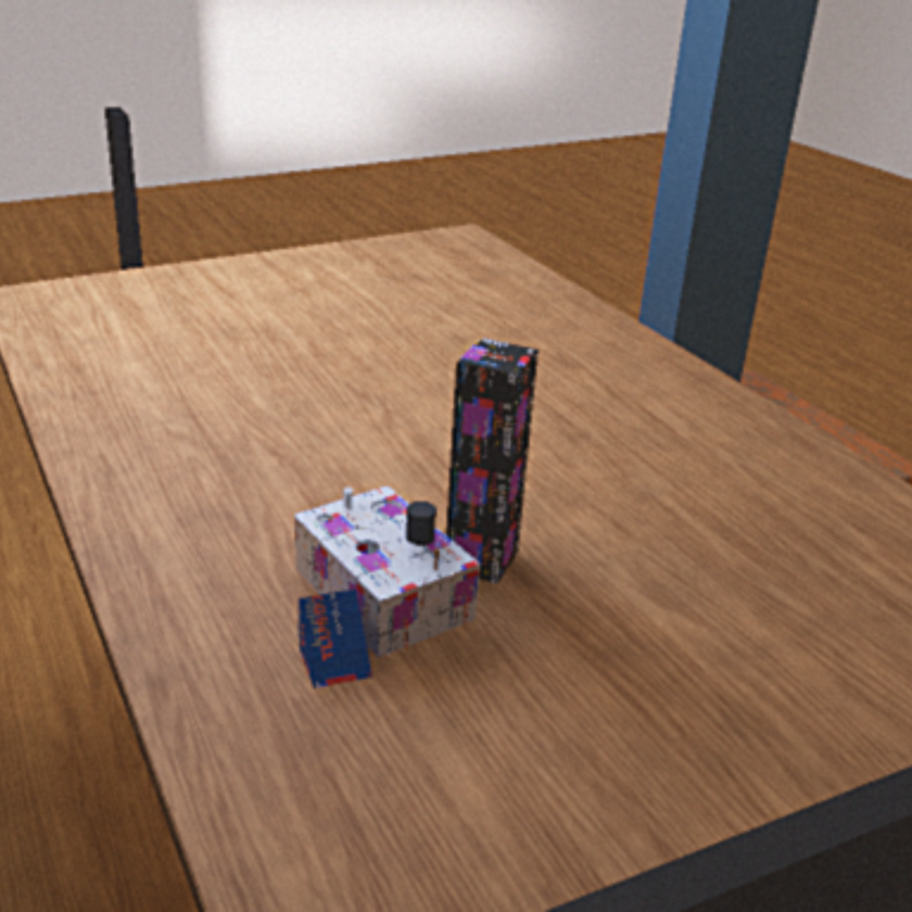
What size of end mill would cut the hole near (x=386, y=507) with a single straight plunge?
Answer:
0.03 m
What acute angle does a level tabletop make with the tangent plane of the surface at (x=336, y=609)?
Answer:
47°
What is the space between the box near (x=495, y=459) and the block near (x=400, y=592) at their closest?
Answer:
0.02 m
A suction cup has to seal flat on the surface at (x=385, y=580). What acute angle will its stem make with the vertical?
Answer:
0°
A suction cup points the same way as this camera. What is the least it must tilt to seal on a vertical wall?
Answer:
30°
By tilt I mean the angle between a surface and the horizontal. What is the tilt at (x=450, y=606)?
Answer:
90°
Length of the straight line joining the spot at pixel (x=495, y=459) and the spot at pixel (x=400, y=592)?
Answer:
0.16 m
